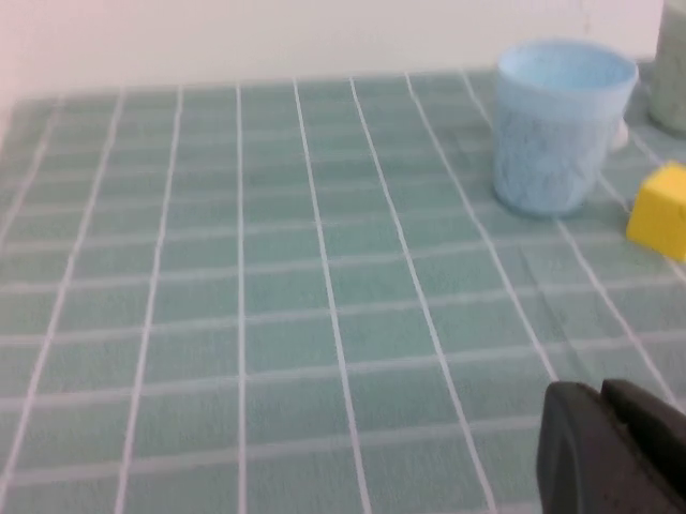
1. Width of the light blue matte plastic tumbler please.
My estimate is 6.7 cm.
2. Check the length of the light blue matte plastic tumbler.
Approximately 10.8 cm.
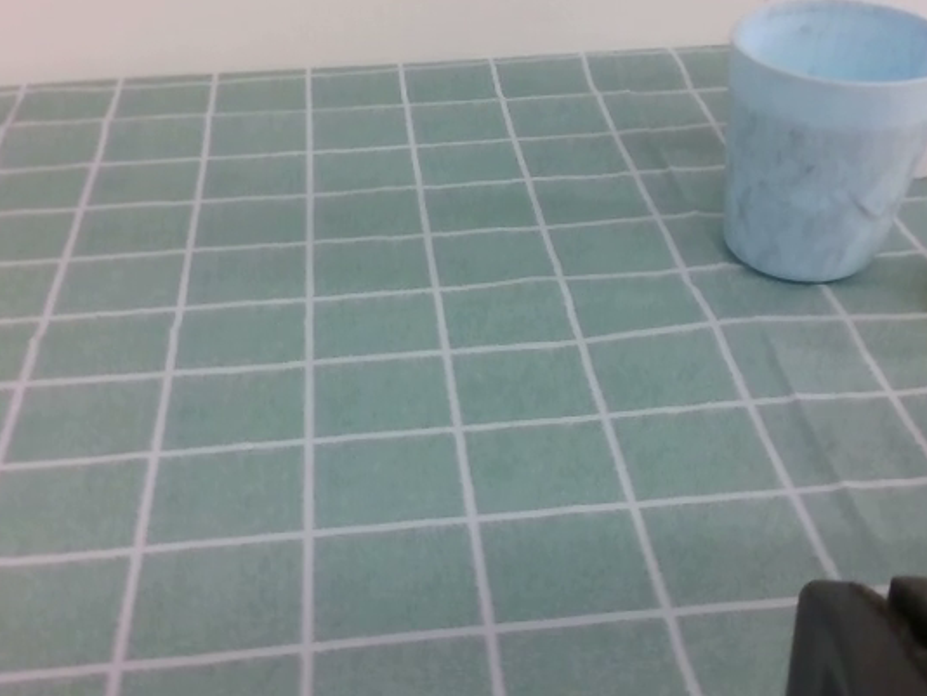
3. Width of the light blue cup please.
My estimate is 7.1 cm.
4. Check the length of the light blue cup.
Approximately 10.6 cm.
